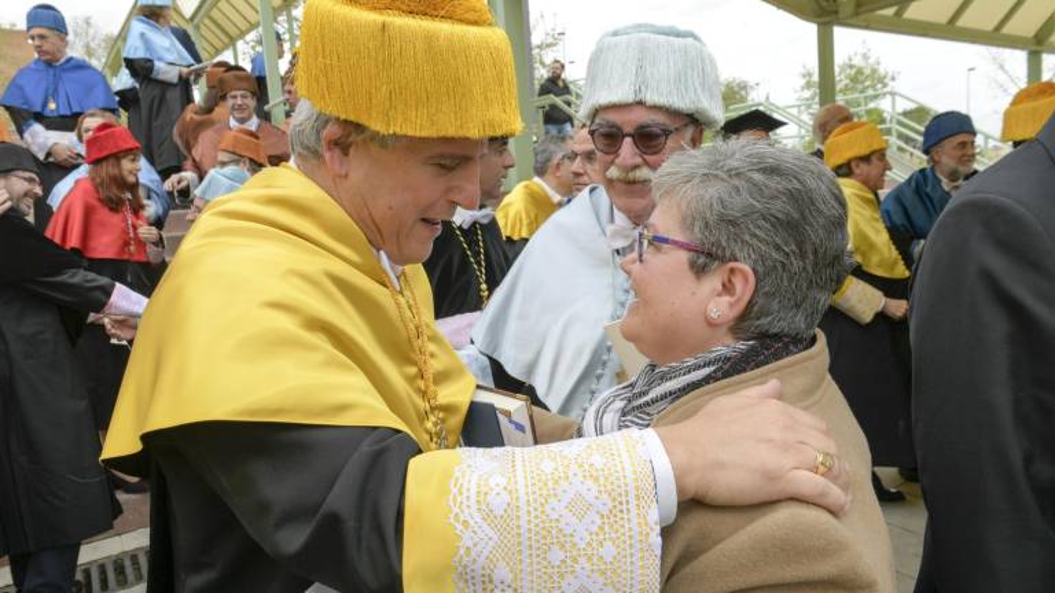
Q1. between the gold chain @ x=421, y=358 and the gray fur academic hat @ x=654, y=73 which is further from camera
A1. The gray fur academic hat, it's more distant.

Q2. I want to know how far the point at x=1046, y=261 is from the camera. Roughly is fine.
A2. 4 feet or so.

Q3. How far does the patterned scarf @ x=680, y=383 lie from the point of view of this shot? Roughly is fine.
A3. 4 feet or so.

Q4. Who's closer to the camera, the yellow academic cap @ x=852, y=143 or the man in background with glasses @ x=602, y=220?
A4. The man in background with glasses is in front.

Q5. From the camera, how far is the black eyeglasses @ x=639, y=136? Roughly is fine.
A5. Maybe 5 feet.

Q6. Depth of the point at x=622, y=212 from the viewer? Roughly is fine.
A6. Roughly 5 feet.

